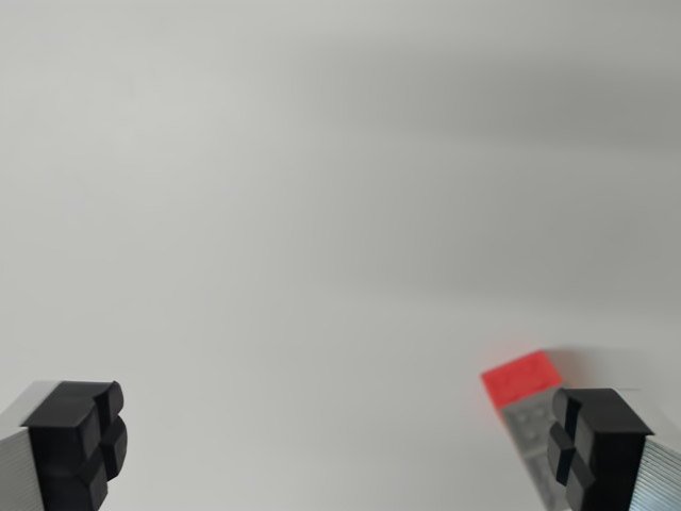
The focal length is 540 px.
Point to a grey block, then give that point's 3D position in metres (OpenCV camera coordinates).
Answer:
(530, 427), at (0.123, 0.115, 0.367)

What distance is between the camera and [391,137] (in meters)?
0.39

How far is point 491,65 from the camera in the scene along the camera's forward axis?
374mm

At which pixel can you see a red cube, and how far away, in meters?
[520,376], 0.426 meters

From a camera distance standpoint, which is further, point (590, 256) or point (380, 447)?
point (380, 447)

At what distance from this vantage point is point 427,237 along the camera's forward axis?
0.41 meters

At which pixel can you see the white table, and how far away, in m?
[320, 213], 0.408 m

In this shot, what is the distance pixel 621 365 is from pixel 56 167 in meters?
0.47

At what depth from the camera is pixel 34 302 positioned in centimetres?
43.2

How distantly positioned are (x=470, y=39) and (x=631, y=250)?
20.2 cm

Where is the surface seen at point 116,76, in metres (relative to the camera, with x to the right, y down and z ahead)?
(-0.162, -0.126, 0.378)

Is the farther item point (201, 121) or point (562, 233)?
point (562, 233)

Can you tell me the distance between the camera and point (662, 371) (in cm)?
45.2

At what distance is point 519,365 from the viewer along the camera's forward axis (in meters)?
0.44

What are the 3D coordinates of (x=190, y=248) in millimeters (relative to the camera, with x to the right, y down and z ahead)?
(-122, -7, 418)

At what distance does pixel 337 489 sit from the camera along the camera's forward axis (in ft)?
1.61

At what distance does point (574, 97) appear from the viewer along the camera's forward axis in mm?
381

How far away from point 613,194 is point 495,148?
97 millimetres

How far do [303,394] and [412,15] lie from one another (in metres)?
0.31
